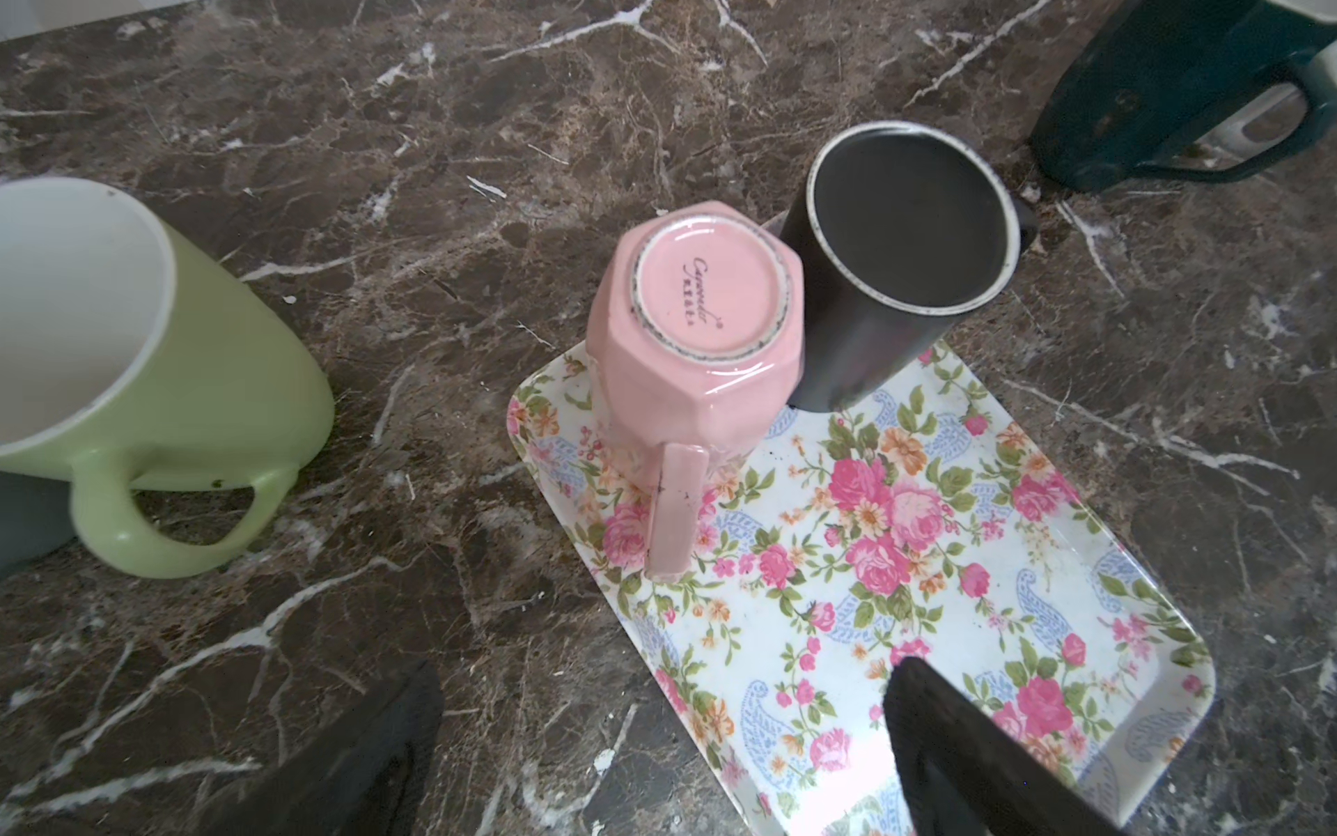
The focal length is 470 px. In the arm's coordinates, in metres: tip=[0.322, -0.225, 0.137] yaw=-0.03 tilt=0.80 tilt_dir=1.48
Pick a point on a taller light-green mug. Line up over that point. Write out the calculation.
Taller light-green mug: pixel (164, 387)
Spot straight below the gripper: (640, 637)
Error right in the picture ≈ -0.143 m
Error up in the picture ≈ 0.071 m
Picture right, in the arm's axes = (cos(yaw), sin(yaw)) = (cos(-0.03), sin(-0.03)) = (1.000, -0.030)
Picture up, in the arm's axes = (-sin(yaw), cos(yaw)) = (0.030, 1.000)
Move = error right × picture right + error up × picture up = -0.143 × (1.000, -0.030) + 0.071 × (0.030, 1.000) = (-0.141, 0.075) m
Goal = tip + move = (0.322, -0.225) + (-0.141, 0.075) = (0.181, -0.150) m
Length of the move = √((-0.141)² + 0.075²) = 0.160 m
Lined up before moving (within 0.02 m)? 0.160 ≥ 0.02, so no
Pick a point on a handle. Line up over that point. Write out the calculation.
Handle: pixel (118, 535)
Spot straight below the gripper: (640, 637)
Error right in the picture ≈ -0.147 m
Error up in the picture ≈ 0.032 m
Picture right, in the arm's axes = (cos(yaw), sin(yaw)) = (cos(-0.03), sin(-0.03)) = (1.000, -0.030)
Picture up, in the arm's axes = (-sin(yaw), cos(yaw)) = (0.030, 1.000)
Move = error right × picture right + error up × picture up = -0.147 × (1.000, -0.030) + 0.032 × (0.030, 1.000) = (-0.146, 0.036) m
Goal = tip + move = (0.322, -0.225) + (-0.146, 0.036) = (0.176, -0.189) m
Length of the move = √((-0.146)² + 0.036²) = 0.150 m
Lined up before moving (within 0.02 m)? 0.150 ≥ 0.02, so no
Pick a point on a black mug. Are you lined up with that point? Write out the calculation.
Black mug: pixel (907, 230)
Spot straight below the gripper: (640, 637)
Error right in the picture ≈ 0.092 m
Error up in the picture ≈ 0.132 m
Picture right, in the arm's axes = (cos(yaw), sin(yaw)) = (cos(-0.03), sin(-0.03)) = (1.000, -0.030)
Picture up, in the arm's axes = (-sin(yaw), cos(yaw)) = (0.030, 1.000)
Move = error right × picture right + error up × picture up = 0.092 × (1.000, -0.030) + 0.132 × (0.030, 1.000) = (0.096, 0.129) m
Goal = tip + move = (0.322, -0.225) + (0.096, 0.129) = (0.418, -0.096) m
Length of the move = √(0.096² + 0.129²) = 0.161 m
Lined up (within 0.02 m)? 0.161 ≥ 0.02, so no
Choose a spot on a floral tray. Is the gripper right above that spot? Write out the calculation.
Floral tray: pixel (898, 532)
Spot straight below the gripper: (640, 637)
Error right in the picture ≈ 0.129 m
Error up in the picture ≈ 0.043 m
Picture right, in the arm's axes = (cos(yaw), sin(yaw)) = (cos(-0.03), sin(-0.03)) = (1.000, -0.030)
Picture up, in the arm's axes = (-sin(yaw), cos(yaw)) = (0.030, 1.000)
Move = error right × picture right + error up × picture up = 0.129 × (1.000, -0.030) + 0.043 × (0.030, 1.000) = (0.130, 0.039) m
Goal = tip + move = (0.322, -0.225) + (0.130, 0.039) = (0.452, -0.186) m
Length of the move = √(0.130² + 0.039²) = 0.136 m
Lined up (within 0.02 m)? 0.136 ≥ 0.02, so no
